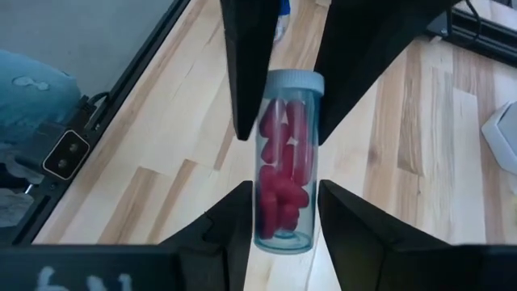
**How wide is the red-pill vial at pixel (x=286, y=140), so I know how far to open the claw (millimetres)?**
About 23 mm, judging by the image.

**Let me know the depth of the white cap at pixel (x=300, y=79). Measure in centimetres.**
Close to 9.3 cm.

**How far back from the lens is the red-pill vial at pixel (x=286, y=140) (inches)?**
The red-pill vial at pixel (x=286, y=140) sits about 3.7 in away.

